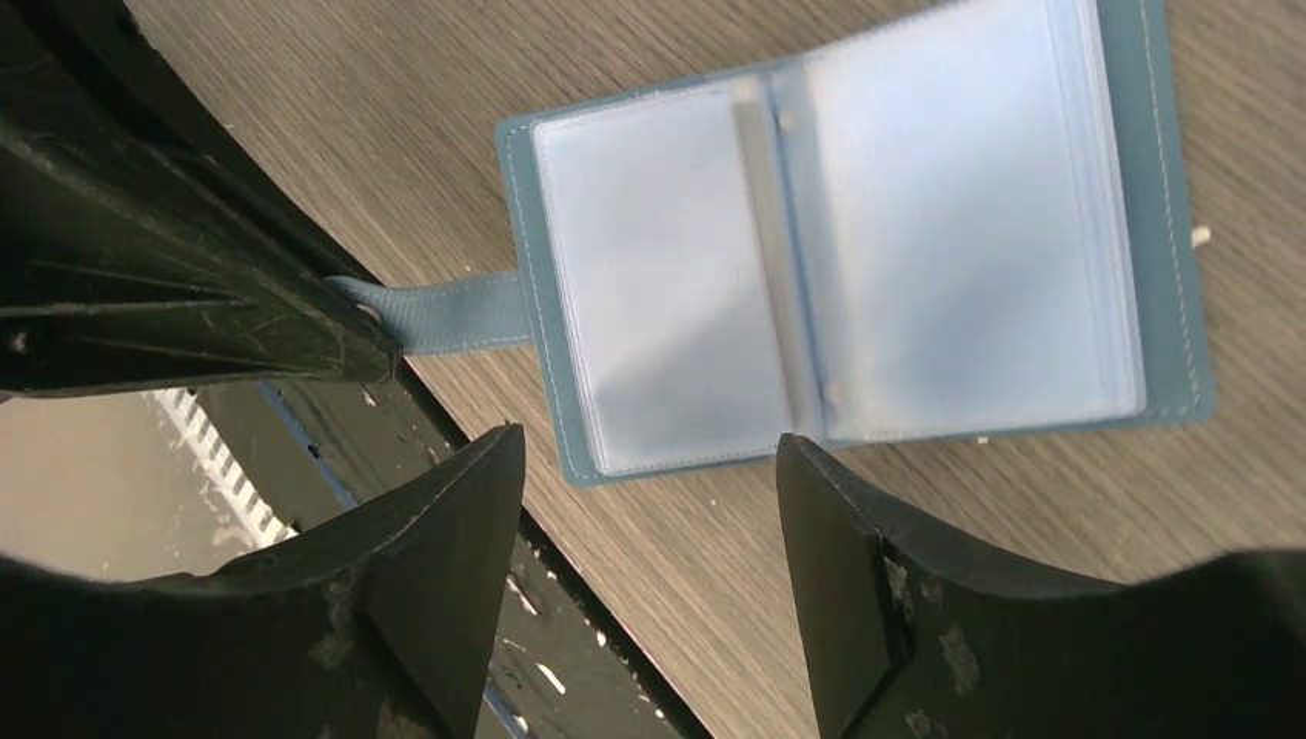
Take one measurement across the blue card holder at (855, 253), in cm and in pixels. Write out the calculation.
Real size ≈ 19.0 cm
Opposite edges: (342, 289), (1185, 199)
Size in the image = √((1185 − 342)² + (289 − 199)²) = 848 px
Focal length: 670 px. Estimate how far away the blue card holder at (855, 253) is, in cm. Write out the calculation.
Distance from the camera = focal length × real size ÷ size in the image = 670 × 19.0 ÷ 848 = 15.0 cm
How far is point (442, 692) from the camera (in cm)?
9.7
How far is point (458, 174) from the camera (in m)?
0.228
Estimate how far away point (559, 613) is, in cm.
23.6
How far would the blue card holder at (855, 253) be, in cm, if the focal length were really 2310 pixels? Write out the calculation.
Distance from the camera = focal length × real size ÷ size in the image = 2310 × 19.0 ÷ 848 = 51.8 cm
